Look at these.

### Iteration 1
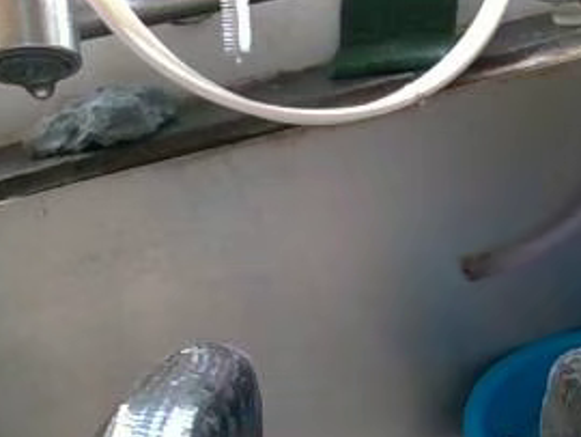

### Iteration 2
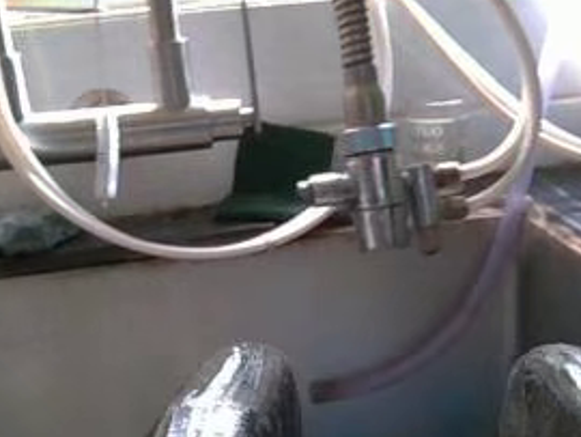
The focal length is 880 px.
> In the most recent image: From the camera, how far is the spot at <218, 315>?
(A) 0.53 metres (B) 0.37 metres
(A) 0.53 metres
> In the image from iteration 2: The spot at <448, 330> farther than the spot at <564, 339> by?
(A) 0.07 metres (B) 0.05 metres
(A) 0.07 metres
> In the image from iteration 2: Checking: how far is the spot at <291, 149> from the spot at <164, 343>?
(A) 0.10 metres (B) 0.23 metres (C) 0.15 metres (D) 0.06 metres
(C) 0.15 metres
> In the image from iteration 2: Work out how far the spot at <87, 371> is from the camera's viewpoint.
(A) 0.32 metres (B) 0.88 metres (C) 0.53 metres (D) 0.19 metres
(C) 0.53 metres
